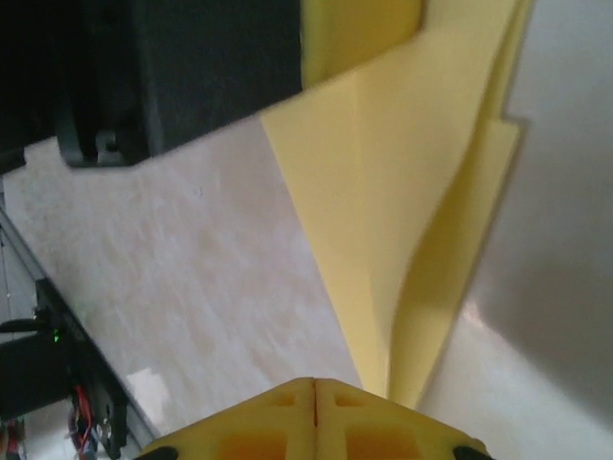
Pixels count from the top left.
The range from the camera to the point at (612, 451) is 0.09 m.
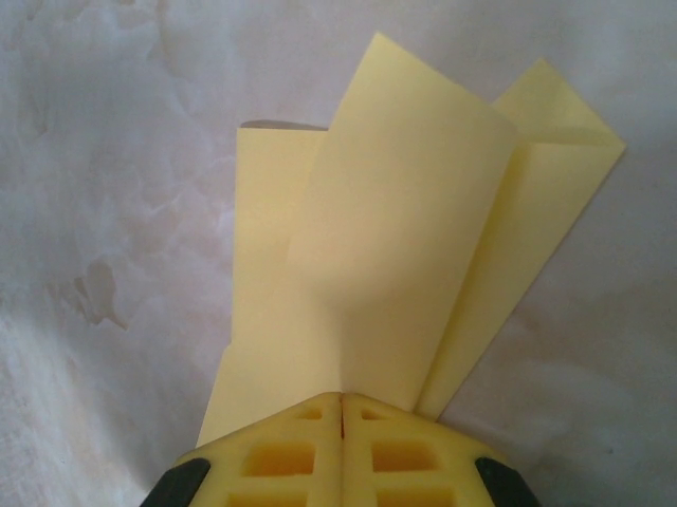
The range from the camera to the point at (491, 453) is 0.07 m.
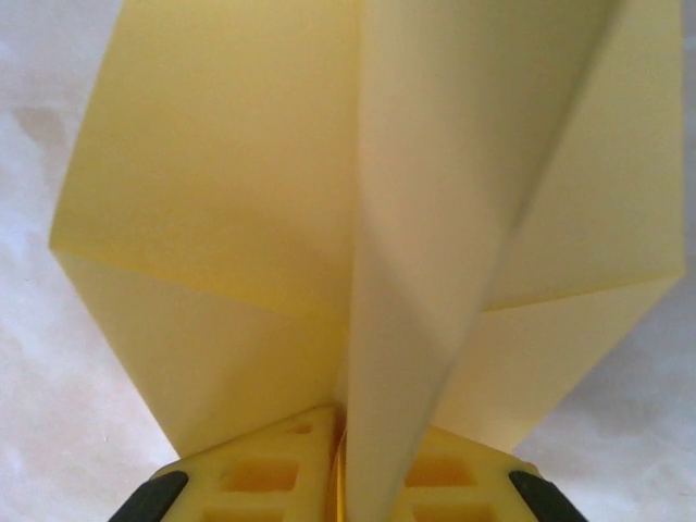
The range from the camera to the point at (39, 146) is 0.08 m.
